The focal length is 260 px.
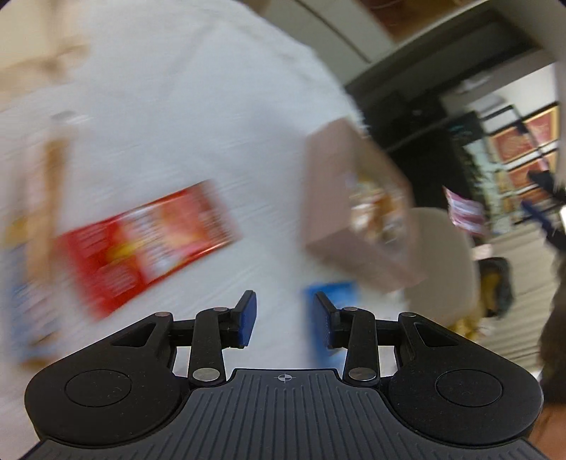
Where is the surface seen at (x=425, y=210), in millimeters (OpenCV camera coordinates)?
(461, -81, 776)

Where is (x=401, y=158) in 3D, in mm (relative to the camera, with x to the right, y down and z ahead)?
(1075, -700, 2191)

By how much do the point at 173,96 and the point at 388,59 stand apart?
3207mm

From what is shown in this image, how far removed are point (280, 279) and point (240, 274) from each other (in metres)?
0.048

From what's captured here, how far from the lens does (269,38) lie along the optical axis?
437 mm

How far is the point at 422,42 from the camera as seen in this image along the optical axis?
6.829 feet

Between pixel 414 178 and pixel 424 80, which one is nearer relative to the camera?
pixel 414 178

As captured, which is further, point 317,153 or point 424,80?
point 424,80

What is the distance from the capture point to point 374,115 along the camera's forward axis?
2104 millimetres

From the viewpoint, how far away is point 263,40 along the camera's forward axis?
415 millimetres

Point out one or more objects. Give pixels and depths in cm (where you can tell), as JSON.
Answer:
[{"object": "blue packet", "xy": [331, 294]}, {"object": "red packet", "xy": [142, 241], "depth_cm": 17.5}]

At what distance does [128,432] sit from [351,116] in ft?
2.120

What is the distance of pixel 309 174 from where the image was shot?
35.4cm

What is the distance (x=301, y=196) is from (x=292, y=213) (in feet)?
0.114

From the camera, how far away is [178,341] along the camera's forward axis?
85mm

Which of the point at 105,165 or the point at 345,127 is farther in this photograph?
the point at 345,127

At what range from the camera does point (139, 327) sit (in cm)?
7.8

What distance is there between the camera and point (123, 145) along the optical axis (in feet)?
0.630
